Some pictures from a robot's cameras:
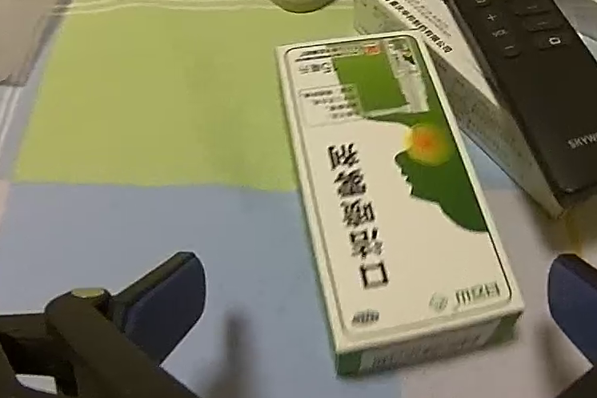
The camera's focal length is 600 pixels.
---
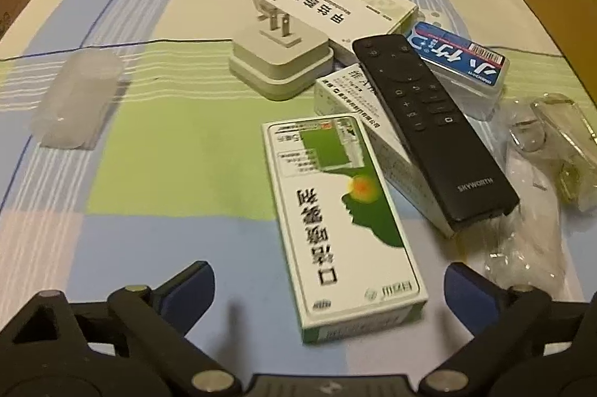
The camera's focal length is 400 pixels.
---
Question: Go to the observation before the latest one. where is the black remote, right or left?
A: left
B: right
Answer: B

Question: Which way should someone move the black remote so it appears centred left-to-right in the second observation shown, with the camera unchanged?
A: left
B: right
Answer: A

